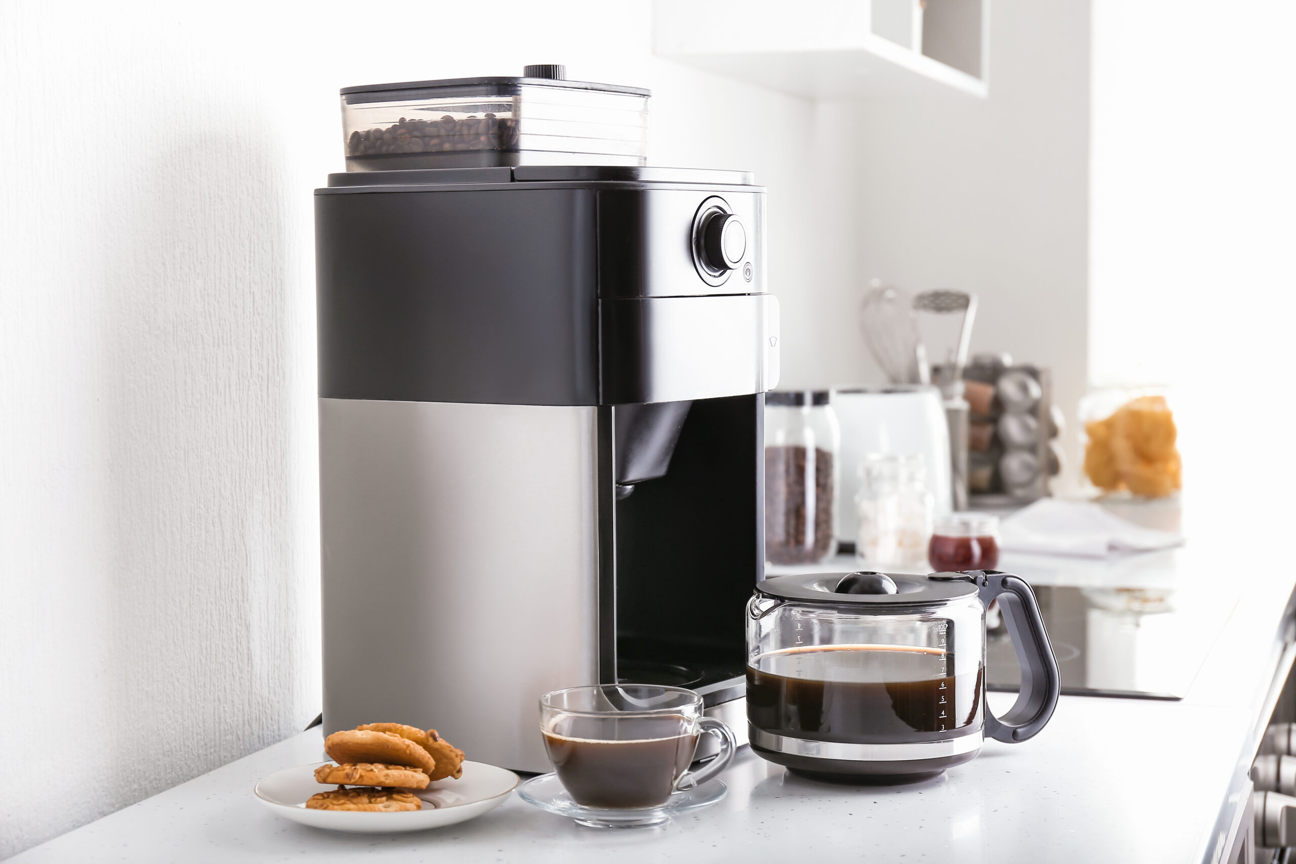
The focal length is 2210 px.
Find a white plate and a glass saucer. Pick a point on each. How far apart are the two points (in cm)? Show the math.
White plate: pixel (468, 788), depth ≈ 126.0 cm
Glass saucer: pixel (616, 818), depth ≈ 123.3 cm
Gap across the image ≈ 8.6 cm
Depth gap = 126.0 - 123.3 = 2.7 cm
Distance = √(gap across the image² + depth gap²) = √(8.6² + 2.7²) = 9.0 cm
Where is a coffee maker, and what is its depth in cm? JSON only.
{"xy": [533, 408], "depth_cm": 129.3}
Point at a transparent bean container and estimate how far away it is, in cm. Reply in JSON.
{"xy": [493, 123], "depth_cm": 134.2}
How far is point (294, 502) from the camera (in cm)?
149.3
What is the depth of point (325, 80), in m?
1.527
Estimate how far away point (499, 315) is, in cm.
129.7
